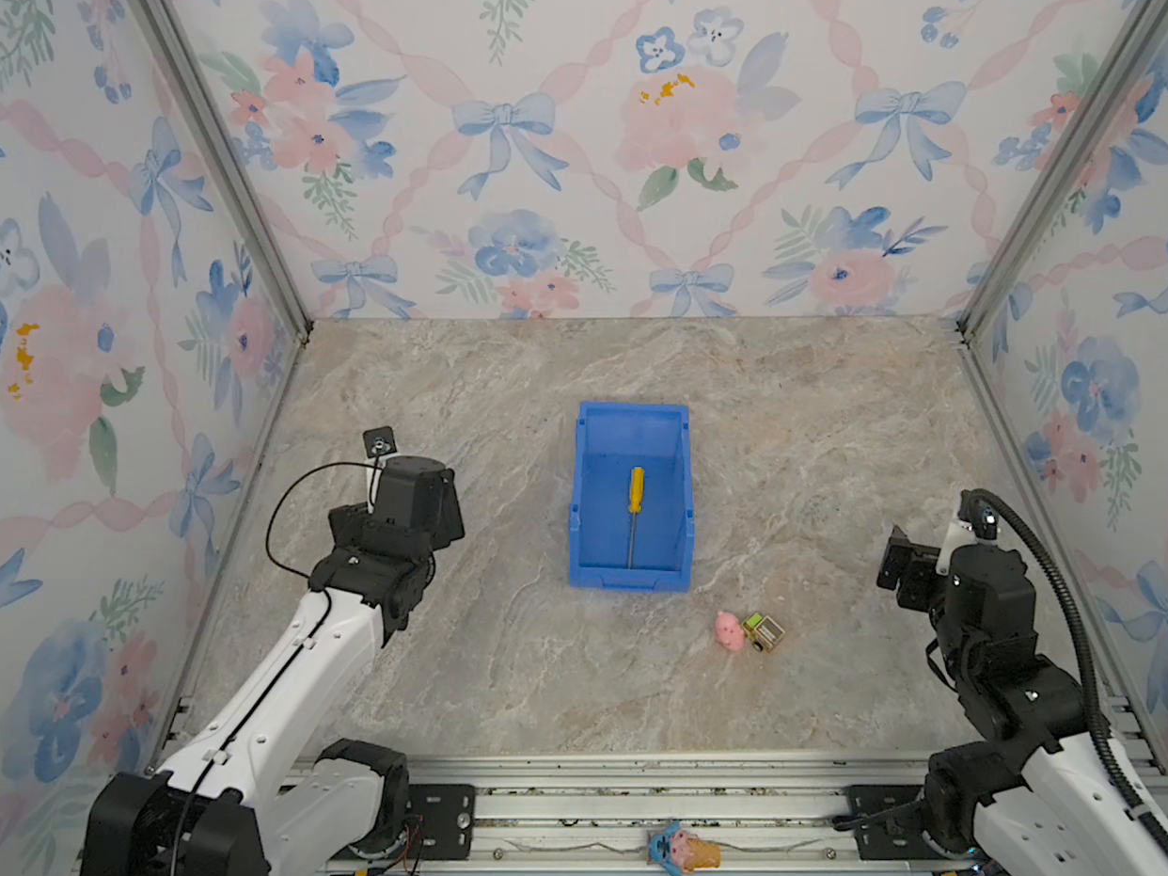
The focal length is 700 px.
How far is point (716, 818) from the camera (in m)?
0.772
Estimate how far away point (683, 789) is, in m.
0.791
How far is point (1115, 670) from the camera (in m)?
0.908
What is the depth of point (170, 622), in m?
0.830
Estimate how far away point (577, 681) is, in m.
0.854
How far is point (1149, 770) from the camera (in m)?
0.813
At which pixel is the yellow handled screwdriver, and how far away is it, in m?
(639, 480), 1.010 m
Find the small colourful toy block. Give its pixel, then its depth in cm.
(763, 634), 85.2 cm
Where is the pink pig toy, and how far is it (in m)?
(728, 630), 0.861 m
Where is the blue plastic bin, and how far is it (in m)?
(610, 548), 0.952 m
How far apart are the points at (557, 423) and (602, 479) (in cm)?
12.0
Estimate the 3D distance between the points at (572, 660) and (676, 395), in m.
0.449
